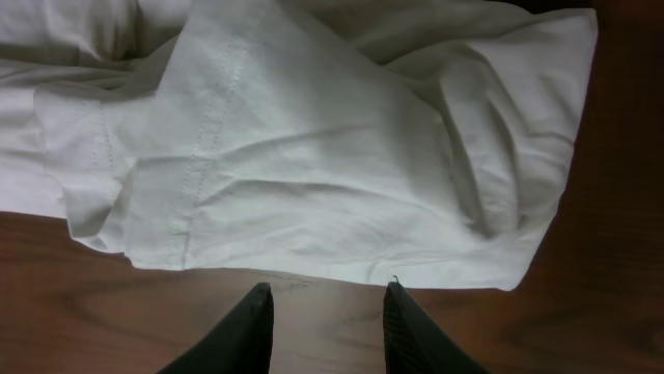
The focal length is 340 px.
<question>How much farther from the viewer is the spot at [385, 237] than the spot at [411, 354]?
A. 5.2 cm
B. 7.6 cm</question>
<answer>B</answer>
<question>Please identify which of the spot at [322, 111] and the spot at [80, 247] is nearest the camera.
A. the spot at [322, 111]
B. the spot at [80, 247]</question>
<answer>A</answer>
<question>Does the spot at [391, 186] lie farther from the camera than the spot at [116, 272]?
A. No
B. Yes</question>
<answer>A</answer>
